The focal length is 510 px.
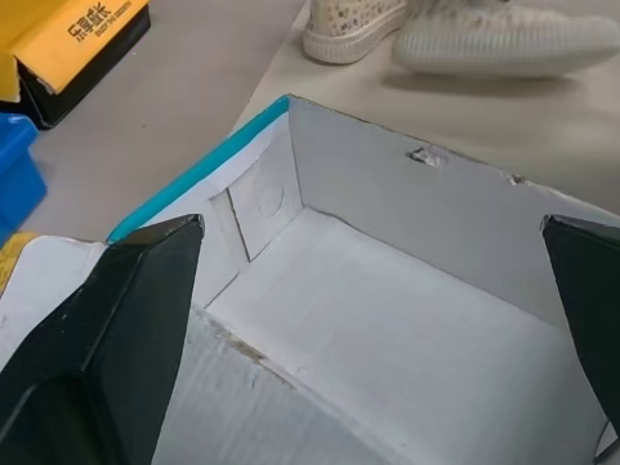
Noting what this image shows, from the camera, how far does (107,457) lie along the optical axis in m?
0.068

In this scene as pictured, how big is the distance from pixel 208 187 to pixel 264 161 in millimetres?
42

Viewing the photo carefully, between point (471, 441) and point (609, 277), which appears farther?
point (471, 441)

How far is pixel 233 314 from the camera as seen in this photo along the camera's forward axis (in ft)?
0.940

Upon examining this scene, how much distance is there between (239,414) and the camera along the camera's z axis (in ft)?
0.568

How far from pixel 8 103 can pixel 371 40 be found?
301 mm

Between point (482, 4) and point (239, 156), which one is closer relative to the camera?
point (239, 156)

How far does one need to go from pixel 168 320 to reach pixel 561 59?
1.231 ft

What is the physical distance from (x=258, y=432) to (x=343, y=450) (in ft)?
0.096

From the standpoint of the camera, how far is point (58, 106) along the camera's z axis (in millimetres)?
417

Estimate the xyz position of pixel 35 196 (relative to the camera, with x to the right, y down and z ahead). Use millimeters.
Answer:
(-192, -25, 361)

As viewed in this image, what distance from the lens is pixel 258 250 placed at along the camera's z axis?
12.18 inches

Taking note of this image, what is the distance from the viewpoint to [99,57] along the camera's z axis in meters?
0.449

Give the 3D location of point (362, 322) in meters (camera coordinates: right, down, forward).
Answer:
(0.028, 0.048, 0.275)

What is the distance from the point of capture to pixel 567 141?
350 mm

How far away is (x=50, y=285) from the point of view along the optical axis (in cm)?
20.3

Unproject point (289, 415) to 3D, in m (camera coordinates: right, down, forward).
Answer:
(-0.007, 0.059, 0.167)

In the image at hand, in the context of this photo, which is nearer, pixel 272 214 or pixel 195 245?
pixel 195 245

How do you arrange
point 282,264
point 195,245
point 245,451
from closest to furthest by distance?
point 195,245
point 245,451
point 282,264

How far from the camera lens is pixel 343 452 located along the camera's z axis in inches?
6.20

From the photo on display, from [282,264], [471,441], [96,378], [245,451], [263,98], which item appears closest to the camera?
[96,378]

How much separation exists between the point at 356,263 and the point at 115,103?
272mm

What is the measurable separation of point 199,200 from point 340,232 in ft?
0.318
